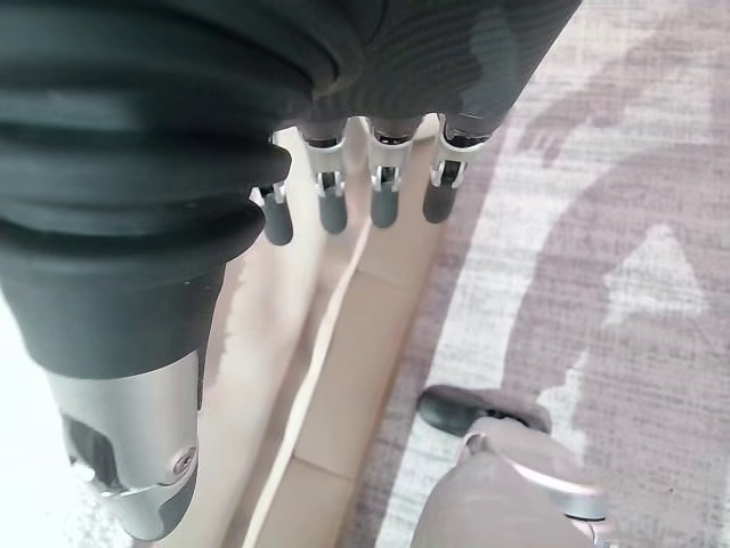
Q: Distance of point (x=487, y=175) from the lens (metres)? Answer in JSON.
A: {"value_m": 0.700}
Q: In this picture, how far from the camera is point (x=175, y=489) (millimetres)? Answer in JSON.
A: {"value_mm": 72}
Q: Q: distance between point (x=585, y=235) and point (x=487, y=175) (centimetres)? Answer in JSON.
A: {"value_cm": 20.7}
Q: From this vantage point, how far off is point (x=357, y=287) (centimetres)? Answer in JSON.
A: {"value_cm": 38.8}
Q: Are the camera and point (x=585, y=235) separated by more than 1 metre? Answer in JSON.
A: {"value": false}
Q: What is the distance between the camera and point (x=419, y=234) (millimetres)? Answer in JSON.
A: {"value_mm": 418}
